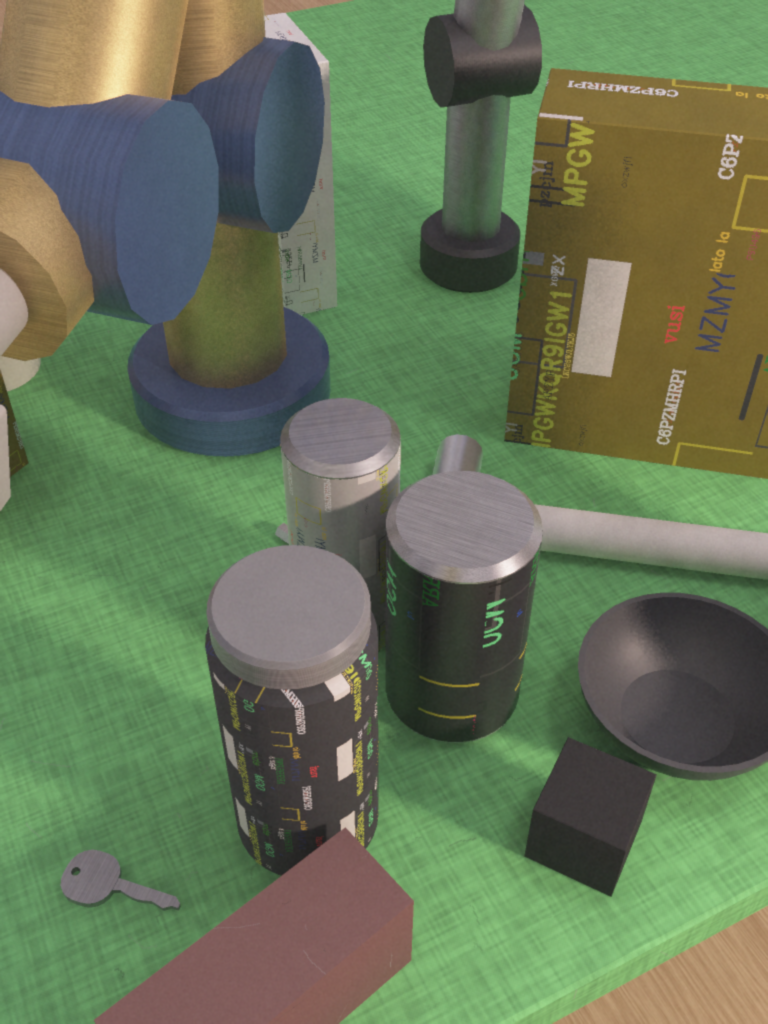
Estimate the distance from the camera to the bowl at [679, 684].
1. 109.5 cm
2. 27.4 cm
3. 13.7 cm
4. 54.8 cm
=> 4
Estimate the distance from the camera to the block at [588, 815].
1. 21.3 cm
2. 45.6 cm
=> 2
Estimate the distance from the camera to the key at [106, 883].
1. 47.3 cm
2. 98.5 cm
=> 1
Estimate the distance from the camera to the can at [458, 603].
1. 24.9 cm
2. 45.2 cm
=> 2
